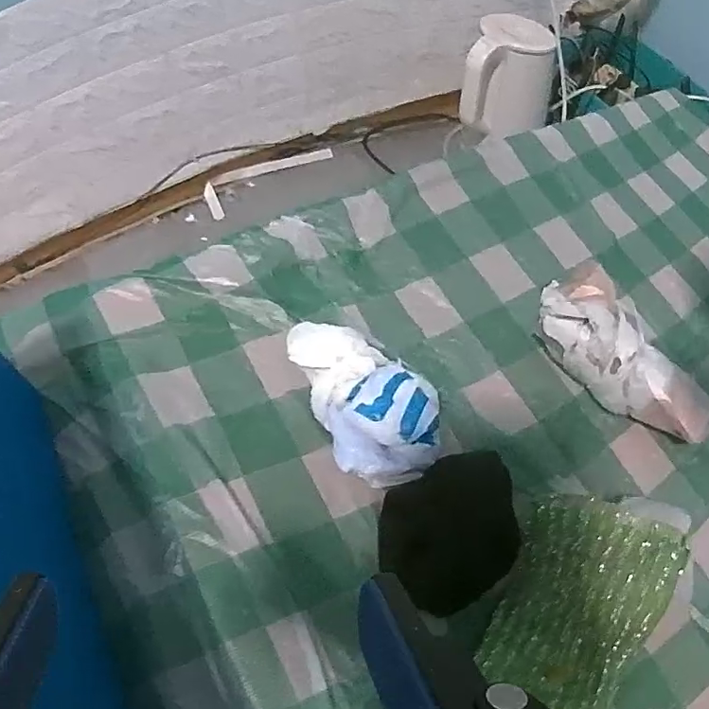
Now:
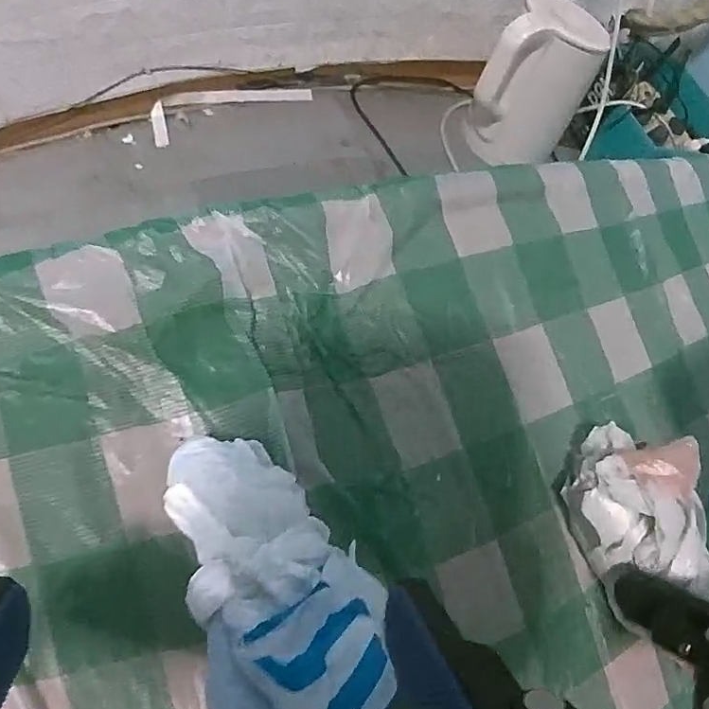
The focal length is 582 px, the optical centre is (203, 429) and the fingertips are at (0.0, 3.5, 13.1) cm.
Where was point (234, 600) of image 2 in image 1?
[337, 387]
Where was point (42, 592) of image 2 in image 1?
[224, 431]
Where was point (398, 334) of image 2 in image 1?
[406, 264]
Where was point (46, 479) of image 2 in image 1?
[214, 372]
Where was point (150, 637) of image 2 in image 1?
[294, 451]
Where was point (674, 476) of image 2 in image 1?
[599, 294]
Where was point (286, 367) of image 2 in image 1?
[342, 293]
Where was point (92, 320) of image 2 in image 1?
[224, 283]
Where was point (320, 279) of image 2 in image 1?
[351, 242]
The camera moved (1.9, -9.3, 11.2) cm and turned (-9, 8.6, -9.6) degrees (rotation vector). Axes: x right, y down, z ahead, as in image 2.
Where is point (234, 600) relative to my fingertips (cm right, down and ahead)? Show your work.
In image 1: (337, 387)
Lens distortion: small
Corrected for the turn = (337, 387) rotated by (9, -8.6, 9.6) degrees = (262, 312)
Shift in y = 312 - 600 = -288 px
Pixels from centre = 312 - 429 = -117 px
Depth = (focal length * move down - pixels from centre * move ahead) / shift = (582 * (-9.3) - (-117) * 11.2) / (-288) = (-5412.6 - (-1310.4)) / (-288) = -4102.2 / (-288) = 14.2 cm
Right of the camera = (x - centre x) * depth / focal length = (234 - 203) * 14.2 / 582 = 0.8 cm
Down from the camera = (y - centre y) * depth / focal length = (600 - 429) * 14.2 / 582 = 4.2 cm
Offset = (right, down, depth) - fingertips = (0.8, 4.2, 14.2) - (0.0, 3.5, 13.1) = (0.8, 0.7, 1.1) cm
Between the fingers? maybe
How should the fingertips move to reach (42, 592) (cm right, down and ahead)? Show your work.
In image 1: (224, 431)
Lens distortion: small
Corrected for the turn = (224, 431) rotated by (9, -8.6, 9.6) degrees = (143, 335)
Shift in y = 335 - 592 = -257 px
Pixels from centre = 335 - 429 = -94 px
Depth = (focal length * move down - pixels from centre * move ahead) / shift = (582 * (-9.3) - (-94) * 11.2) / (-257) = (-5412.6 - (-1052.8)) / (-257) = -4359.8 / (-257) = 17.0 cm
Right of the camera ≈ -5.0 cm
Down from the camera ≈ 5.0 cm
Offset = (right, down, depth) - fingertips = (-5.0, 5.0, 17.0) - (0.0, 3.5, 13.1) = (-5.0, 1.5, 3.9) cm
Between the fingers? no
